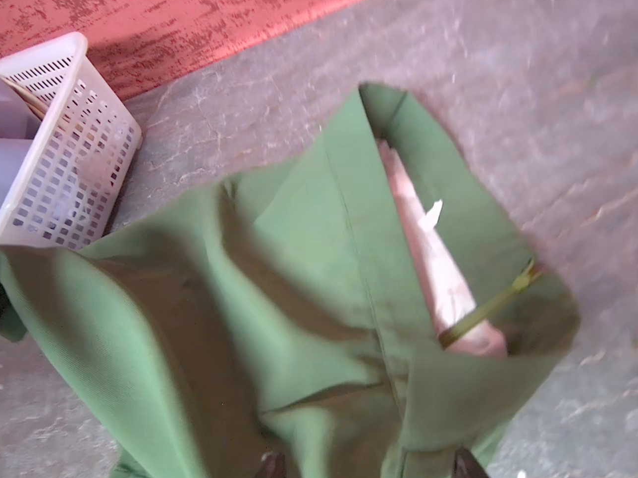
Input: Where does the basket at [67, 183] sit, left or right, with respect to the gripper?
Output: Left.
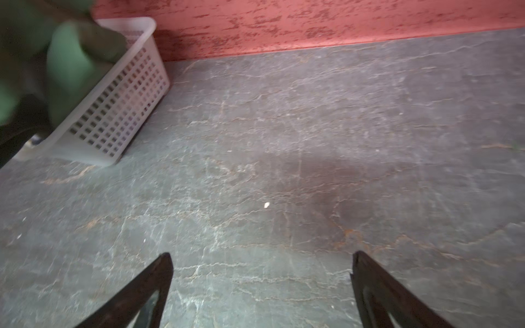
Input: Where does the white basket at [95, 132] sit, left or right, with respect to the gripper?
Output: Left.
